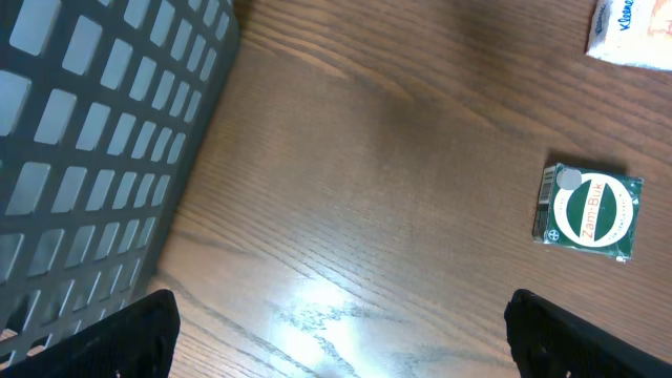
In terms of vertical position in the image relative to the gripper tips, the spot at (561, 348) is further down.
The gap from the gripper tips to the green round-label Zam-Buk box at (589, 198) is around 25.3 cm.
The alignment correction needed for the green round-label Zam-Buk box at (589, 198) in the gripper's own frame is 19.2 cm to the right and 4.7 cm down.
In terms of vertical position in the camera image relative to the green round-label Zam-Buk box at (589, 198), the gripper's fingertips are further down.
